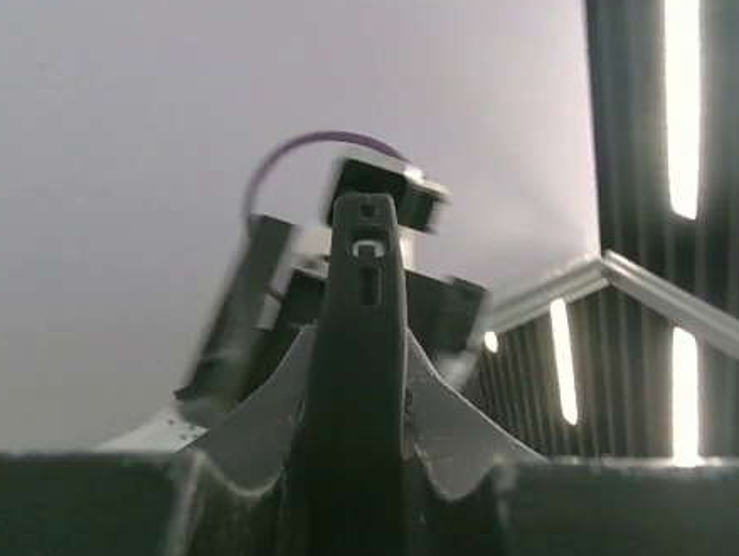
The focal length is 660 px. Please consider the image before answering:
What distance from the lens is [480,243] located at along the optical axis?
943 mm

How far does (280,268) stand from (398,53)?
535 mm

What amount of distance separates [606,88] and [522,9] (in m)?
1.918

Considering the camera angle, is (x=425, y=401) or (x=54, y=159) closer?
(x=425, y=401)

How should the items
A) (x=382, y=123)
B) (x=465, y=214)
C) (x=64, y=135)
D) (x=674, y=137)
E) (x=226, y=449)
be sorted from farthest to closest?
1. (x=674, y=137)
2. (x=465, y=214)
3. (x=382, y=123)
4. (x=64, y=135)
5. (x=226, y=449)

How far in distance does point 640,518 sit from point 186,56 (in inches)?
28.83

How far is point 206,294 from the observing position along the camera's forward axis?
0.815 meters

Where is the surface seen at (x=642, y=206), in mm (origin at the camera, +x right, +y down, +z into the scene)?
(1079, -284, 2594)

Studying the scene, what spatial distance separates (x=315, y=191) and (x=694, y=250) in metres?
2.029

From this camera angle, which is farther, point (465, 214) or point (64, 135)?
point (465, 214)

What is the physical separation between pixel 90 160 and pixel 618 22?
86.93 inches

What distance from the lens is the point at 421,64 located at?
0.797 m

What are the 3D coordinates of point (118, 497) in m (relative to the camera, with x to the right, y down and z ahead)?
(-0.015, 0.013, 0.040)

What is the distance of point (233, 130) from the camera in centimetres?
74.2

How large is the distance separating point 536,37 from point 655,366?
246.1 centimetres

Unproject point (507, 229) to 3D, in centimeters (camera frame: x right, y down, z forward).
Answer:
(19.9, -7.0, 95.1)

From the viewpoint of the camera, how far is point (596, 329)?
130.31 inches

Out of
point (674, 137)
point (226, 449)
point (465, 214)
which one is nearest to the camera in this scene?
point (226, 449)

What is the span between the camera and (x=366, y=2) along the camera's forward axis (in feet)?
2.425

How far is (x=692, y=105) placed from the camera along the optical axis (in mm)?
2157

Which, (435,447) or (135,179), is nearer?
(435,447)

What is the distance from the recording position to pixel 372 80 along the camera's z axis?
2.562 ft

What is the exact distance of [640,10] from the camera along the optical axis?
7.371 ft
